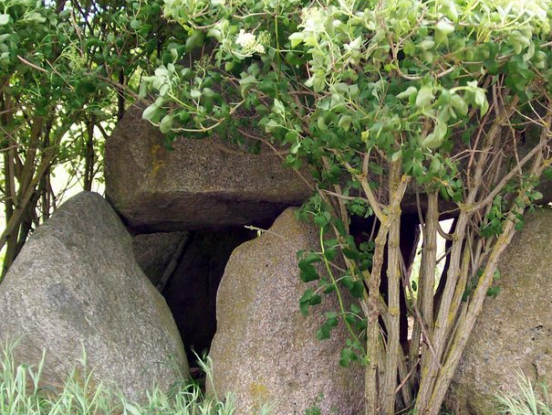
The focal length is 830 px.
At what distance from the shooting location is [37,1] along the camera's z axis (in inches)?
147

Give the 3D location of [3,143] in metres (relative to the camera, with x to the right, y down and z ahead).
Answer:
(-1.50, -0.35, 4.75)

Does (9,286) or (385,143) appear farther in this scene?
(9,286)

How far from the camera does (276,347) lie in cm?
419

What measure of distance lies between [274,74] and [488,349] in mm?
1797

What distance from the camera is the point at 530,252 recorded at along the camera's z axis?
4267mm

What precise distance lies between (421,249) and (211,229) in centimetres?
168

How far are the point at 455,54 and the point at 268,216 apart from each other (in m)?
2.41

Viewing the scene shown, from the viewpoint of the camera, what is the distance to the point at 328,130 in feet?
10.2

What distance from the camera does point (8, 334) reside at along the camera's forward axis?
13.5ft

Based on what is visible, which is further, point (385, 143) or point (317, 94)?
point (317, 94)

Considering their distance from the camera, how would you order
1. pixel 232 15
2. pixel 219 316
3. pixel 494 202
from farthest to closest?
pixel 219 316 > pixel 494 202 > pixel 232 15

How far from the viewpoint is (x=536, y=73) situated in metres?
3.17

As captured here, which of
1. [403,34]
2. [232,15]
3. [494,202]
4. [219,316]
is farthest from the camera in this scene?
[219,316]

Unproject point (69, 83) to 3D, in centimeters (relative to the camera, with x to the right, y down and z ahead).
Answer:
(-95, -57, 394)

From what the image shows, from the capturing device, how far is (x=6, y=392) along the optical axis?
3937mm

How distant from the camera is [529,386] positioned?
3838mm

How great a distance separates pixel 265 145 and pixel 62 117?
1.15 m

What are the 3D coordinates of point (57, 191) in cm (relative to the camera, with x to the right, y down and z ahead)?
(-172, -13, 673)

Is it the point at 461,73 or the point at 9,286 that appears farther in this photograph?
the point at 9,286

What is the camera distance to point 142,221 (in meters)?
4.90

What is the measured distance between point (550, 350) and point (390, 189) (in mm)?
1339

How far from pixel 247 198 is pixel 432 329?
4.33ft
